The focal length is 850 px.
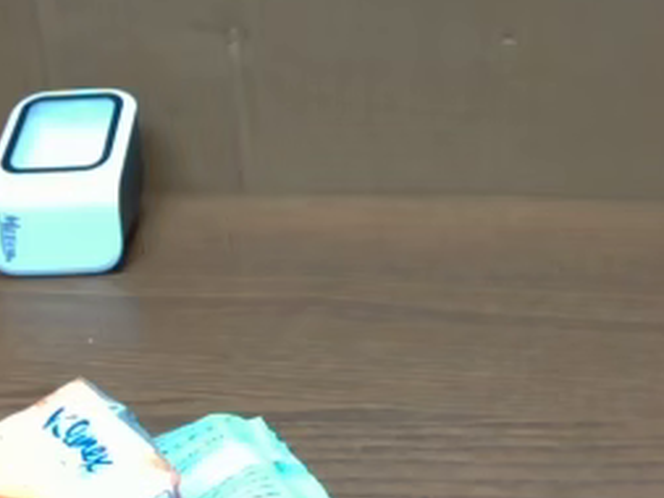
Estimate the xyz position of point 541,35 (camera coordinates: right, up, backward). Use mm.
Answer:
(141, 144, -573)

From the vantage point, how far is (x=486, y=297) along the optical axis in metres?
0.504

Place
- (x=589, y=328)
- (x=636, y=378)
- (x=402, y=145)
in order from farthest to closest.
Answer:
(x=402, y=145)
(x=589, y=328)
(x=636, y=378)

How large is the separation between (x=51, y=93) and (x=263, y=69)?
0.498 feet

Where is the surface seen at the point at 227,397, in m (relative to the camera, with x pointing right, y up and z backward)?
(-0.053, -0.074, -0.426)

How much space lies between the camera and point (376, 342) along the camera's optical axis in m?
0.465

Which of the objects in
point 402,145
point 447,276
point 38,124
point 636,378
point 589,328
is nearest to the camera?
point 636,378

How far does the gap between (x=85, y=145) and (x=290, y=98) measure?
0.505 ft

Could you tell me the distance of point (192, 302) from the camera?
1.671 feet

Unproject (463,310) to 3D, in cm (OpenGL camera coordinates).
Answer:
(7.5, -3.5, -49.3)

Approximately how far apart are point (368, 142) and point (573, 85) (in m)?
0.148

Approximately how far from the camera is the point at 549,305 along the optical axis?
493 mm

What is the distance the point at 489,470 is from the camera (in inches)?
14.73

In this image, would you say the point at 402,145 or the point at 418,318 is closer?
the point at 418,318

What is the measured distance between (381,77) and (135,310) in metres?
0.240

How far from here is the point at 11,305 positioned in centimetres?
51.4

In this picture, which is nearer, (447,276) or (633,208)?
(447,276)

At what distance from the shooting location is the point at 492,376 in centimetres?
43.5

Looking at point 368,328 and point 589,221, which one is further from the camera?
point 589,221

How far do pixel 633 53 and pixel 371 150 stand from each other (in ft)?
0.626

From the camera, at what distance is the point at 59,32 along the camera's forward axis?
0.622 metres

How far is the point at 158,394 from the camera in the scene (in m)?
0.430

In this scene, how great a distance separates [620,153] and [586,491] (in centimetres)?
30.9
